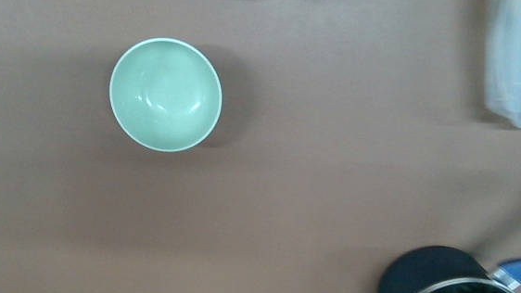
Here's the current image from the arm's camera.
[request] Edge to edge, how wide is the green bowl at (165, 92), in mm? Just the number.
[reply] 134
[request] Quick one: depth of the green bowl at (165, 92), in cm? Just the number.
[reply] 46.2
